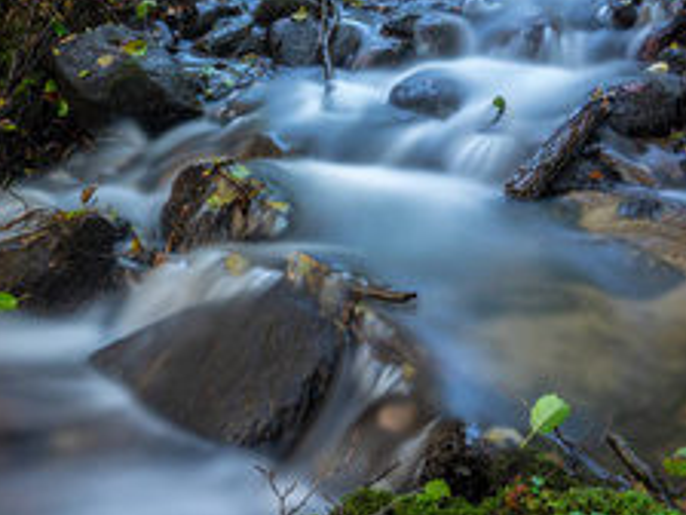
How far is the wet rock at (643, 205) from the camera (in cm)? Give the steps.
Edges: (617, 206), (663, 206)
True size: about 26.4 cm
Size in pixels = 663 - 617 = 46 px
Focal length: about 790 px
Depth = focal length * true size / size in pixels = 790 * 26.4 / 46 = 453.4 cm
